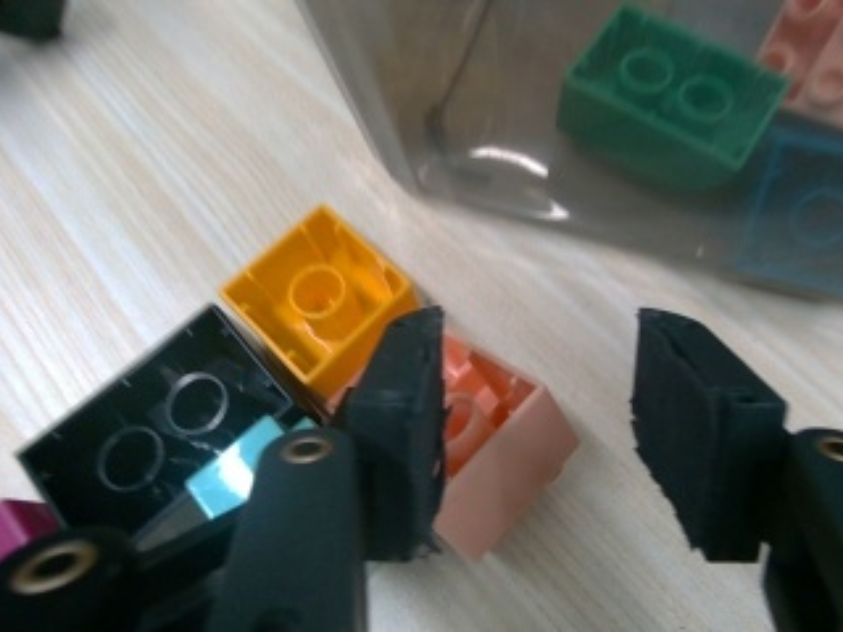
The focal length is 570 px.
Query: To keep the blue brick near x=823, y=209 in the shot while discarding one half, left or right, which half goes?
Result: left
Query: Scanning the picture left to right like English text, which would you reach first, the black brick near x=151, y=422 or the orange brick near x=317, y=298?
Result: the black brick
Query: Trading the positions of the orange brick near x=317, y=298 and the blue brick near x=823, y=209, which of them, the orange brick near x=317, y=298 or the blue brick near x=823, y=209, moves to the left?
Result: the blue brick
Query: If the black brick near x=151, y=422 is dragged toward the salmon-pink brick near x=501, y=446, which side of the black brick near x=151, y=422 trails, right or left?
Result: left
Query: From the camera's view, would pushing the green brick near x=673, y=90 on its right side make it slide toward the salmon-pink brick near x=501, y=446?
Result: yes
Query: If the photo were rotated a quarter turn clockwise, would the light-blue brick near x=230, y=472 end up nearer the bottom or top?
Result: top
